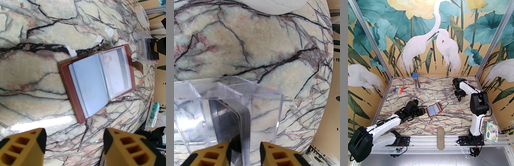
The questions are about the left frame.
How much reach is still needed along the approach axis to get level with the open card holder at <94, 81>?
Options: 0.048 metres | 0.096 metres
0.096 metres
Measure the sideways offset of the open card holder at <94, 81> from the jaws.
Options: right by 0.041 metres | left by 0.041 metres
right by 0.041 metres
